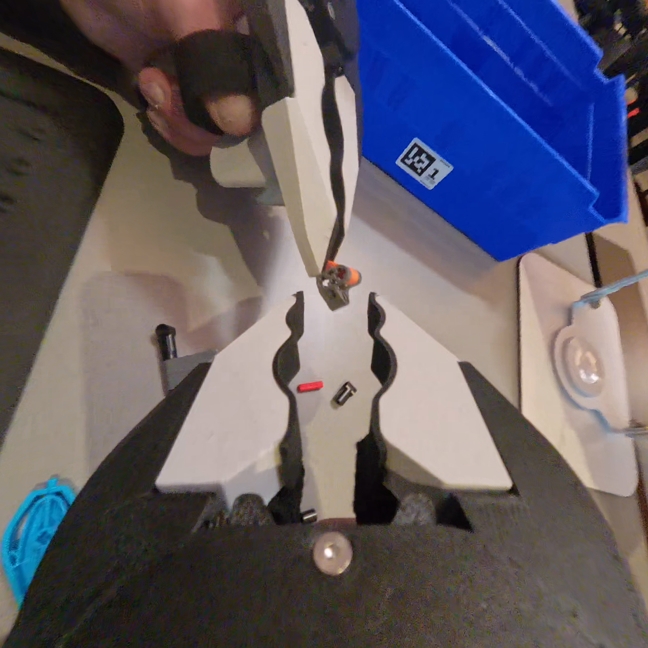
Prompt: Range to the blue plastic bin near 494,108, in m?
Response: 0.208 m

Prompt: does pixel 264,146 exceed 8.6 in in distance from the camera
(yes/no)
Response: no

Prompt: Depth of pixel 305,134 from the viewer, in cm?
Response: 12.4 cm

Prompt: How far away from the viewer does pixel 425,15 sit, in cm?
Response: 33.7 cm

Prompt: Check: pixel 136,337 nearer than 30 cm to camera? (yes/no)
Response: yes

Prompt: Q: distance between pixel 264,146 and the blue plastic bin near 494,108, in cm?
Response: 16.5 cm

